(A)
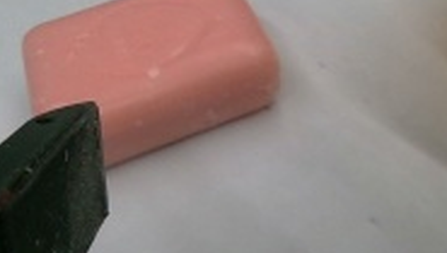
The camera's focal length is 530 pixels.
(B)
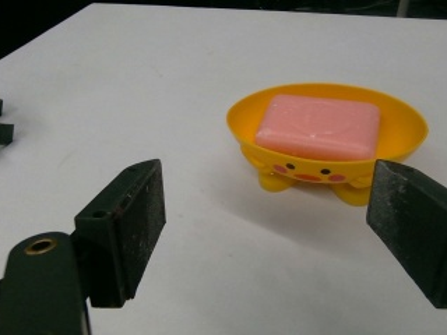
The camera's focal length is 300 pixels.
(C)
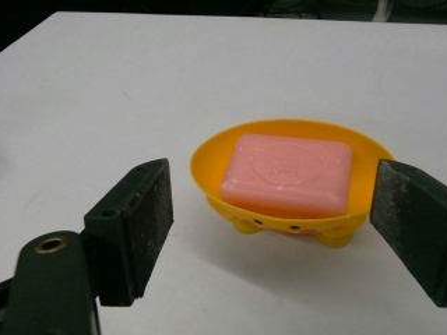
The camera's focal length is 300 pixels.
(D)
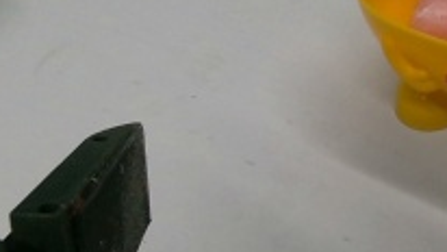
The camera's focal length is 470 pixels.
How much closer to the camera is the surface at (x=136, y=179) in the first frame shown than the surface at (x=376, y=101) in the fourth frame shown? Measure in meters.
0.035 m
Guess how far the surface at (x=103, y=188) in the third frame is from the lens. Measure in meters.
0.291 m
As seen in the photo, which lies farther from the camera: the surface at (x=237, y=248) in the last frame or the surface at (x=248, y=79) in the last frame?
the surface at (x=248, y=79) in the last frame
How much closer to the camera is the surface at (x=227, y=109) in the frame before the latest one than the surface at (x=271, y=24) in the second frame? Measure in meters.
0.095 m
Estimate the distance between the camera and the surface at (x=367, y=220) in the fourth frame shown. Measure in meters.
0.175 m
